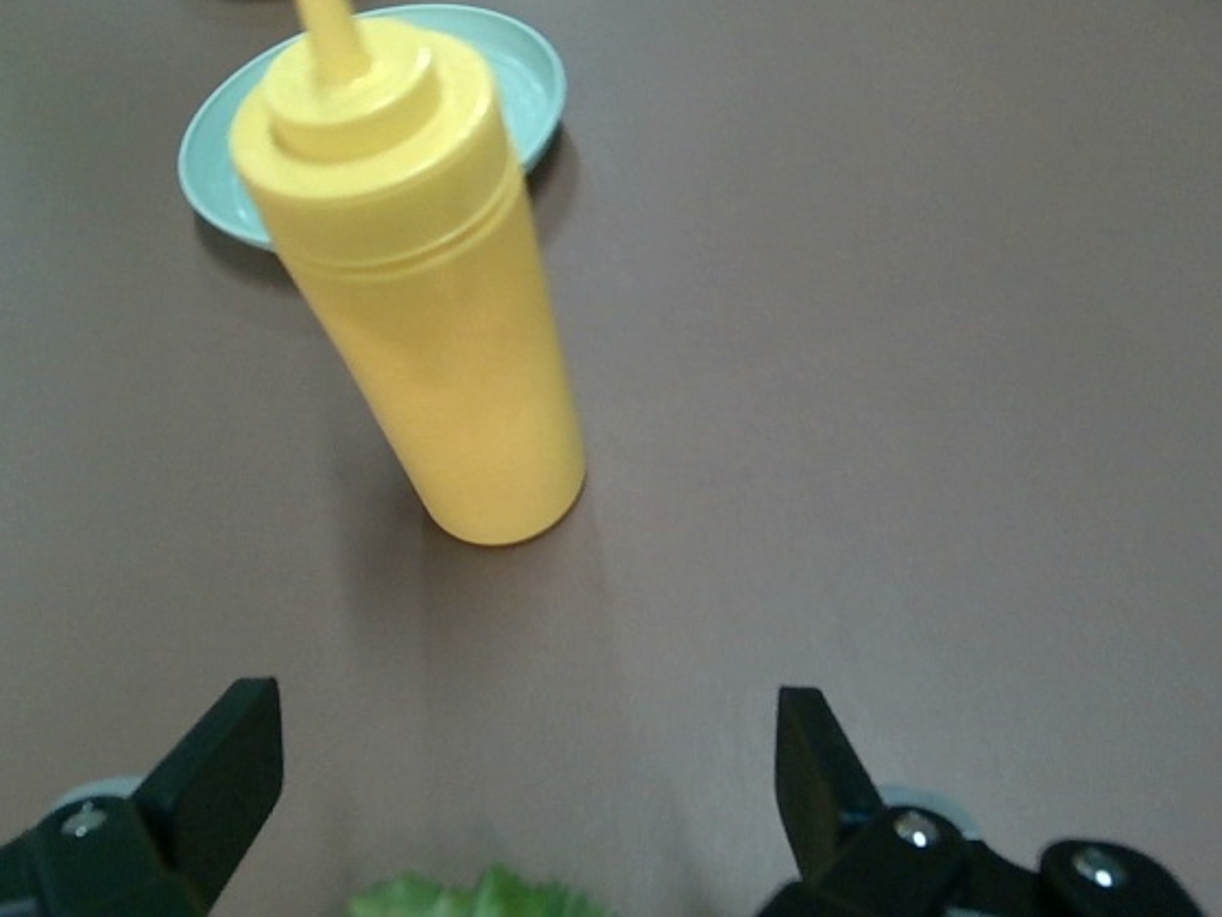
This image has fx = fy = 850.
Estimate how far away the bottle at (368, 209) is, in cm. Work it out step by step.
Actual size ≈ 5.9 cm
Opposite edges: (271, 241), (518, 161)
Apparent size = √((518 − 271)² + (241 − 161)²) = 260 px
Distance = focal length × actual size / apparent size = 850 × 5.9 / 260 = 19.3 cm
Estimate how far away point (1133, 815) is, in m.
0.229
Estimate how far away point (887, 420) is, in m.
0.313
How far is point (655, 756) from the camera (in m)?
0.253
